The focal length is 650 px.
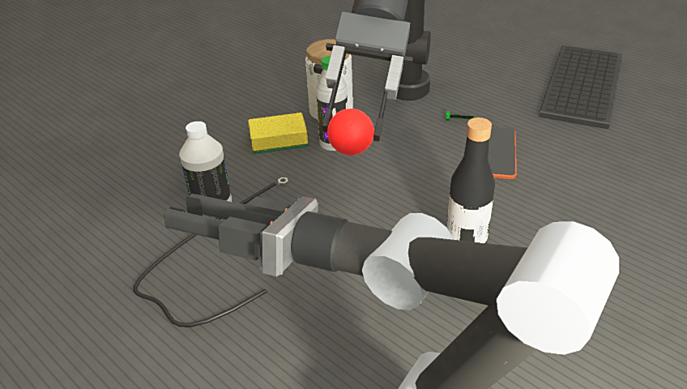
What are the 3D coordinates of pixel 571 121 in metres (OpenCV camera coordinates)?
(0.436, -0.139, 1.234)

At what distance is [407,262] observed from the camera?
0.590 meters

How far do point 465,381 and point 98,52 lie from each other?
130.7cm

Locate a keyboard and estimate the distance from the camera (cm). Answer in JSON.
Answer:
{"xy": [582, 87], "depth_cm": 130.7}

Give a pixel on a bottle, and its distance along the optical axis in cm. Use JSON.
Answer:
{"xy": [472, 186], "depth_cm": 85.8}

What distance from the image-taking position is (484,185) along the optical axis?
2.818ft

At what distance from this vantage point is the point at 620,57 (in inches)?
55.25

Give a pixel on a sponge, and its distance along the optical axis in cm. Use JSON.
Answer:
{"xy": [278, 133], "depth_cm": 117.9}

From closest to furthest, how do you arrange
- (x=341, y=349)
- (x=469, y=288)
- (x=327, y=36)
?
(x=469, y=288)
(x=341, y=349)
(x=327, y=36)

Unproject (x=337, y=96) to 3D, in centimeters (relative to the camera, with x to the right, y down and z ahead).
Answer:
(-1.1, -17.0, 112.2)

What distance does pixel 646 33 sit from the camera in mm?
1521

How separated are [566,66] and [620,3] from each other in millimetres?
429

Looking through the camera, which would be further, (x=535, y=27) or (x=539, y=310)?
(x=535, y=27)

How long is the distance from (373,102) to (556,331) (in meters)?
0.924

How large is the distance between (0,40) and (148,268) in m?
0.999

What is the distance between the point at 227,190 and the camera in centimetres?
106.0

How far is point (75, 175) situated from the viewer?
116.0 cm

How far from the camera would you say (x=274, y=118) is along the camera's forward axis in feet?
3.996

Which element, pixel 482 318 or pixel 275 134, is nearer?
pixel 482 318

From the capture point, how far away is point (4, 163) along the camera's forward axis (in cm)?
119.7
